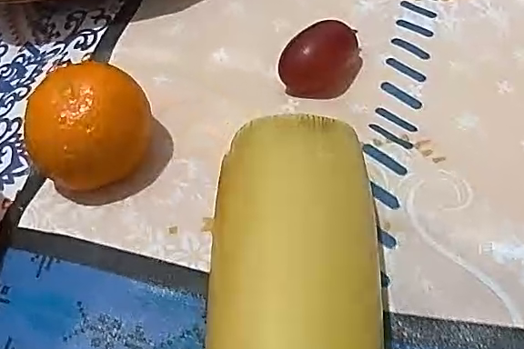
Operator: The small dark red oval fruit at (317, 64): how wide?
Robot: 0.025 m.
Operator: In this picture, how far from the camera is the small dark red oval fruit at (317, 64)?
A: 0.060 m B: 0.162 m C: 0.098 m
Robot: B
